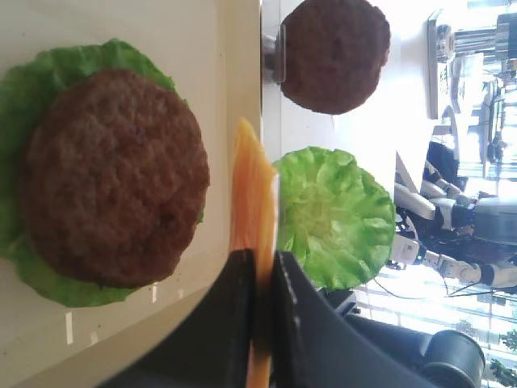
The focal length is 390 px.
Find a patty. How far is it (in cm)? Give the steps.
Position in the image: (114, 181)
Opposite edges: (80, 279), (148, 79)
Span in the image = sqrt((148 - 80)^2 + (279 - 79)^2) = 211 px
Actual span: about 8.5 cm
Depth = focal length * actual span / span in the image = 390 * 8.5 / 211 = 15.7 cm
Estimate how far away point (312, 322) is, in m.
0.079
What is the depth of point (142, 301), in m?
0.233
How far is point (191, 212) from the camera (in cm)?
19.6
